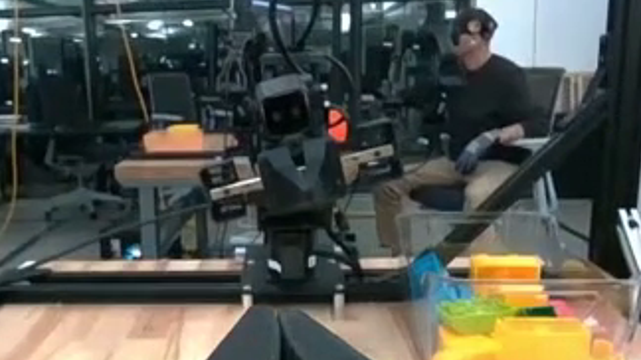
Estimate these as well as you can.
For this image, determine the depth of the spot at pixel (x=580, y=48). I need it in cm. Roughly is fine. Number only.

434

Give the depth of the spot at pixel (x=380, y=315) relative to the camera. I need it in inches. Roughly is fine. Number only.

29

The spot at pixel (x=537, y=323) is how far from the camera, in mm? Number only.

545

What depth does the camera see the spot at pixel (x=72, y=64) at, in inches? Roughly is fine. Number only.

185

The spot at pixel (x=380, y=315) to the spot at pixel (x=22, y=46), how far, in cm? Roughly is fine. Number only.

470

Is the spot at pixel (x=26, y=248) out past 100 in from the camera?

Yes.

